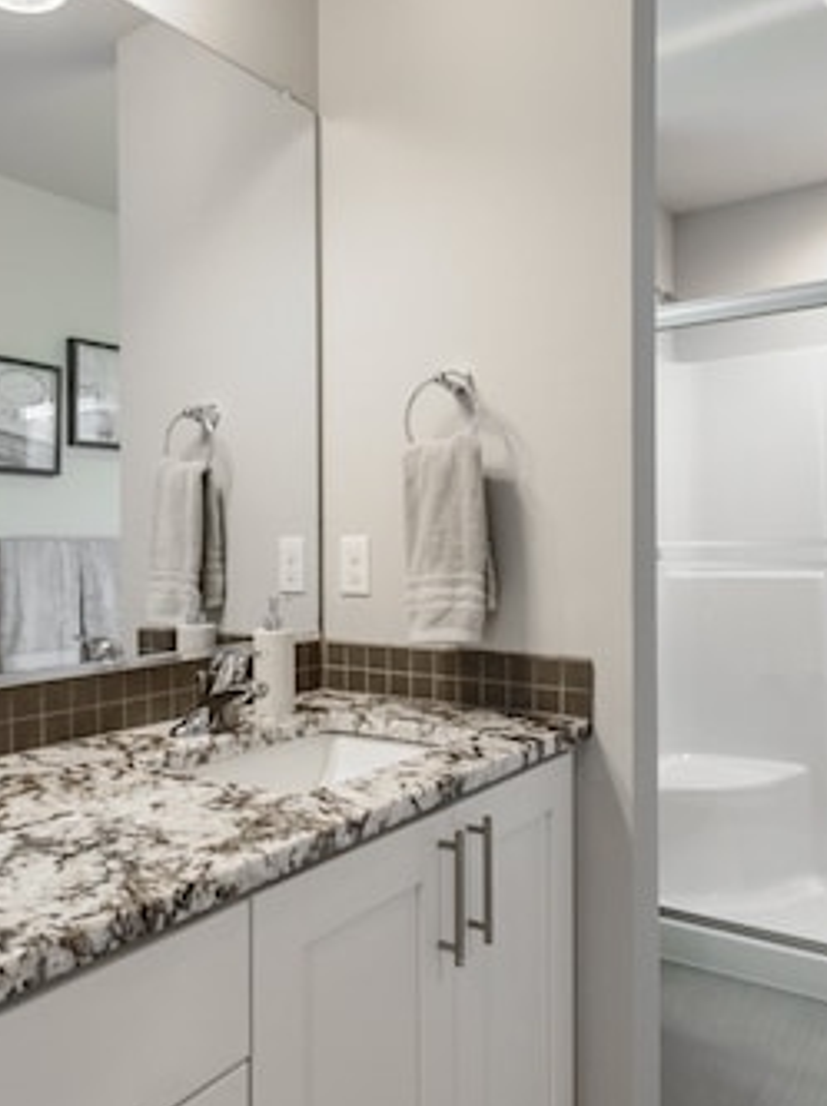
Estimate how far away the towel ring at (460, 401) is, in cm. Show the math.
Edges: (470, 374), (407, 445)
True span ≈ 17.6 cm
Span in the image = √((470 - 407)² + (445 - 374)²) = 95 px
Focal length ≈ 930 px
Depth = focal length · true span / span in the image = 930 · 17.6 / 95 = 172.3 cm
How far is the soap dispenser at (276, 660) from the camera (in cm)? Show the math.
Edges: (273, 595), (276, 726)
True span ≈ 23.1 cm
Span in the image = √((276 - 273)² + (726 - 595)²) = 131 px
Depth = focal length · true span / span in the image = 930 · 23.1 / 131 = 164.0 cm
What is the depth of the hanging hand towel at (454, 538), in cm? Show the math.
Edges: (446, 436), (452, 646)
True span ≈ 37.2 cm
Span in the image = √((452 - 446)² + (646 - 436)²) = 210 px
Depth = focal length · true span / span in the image = 930 · 37.2 / 210 = 164.7 cm
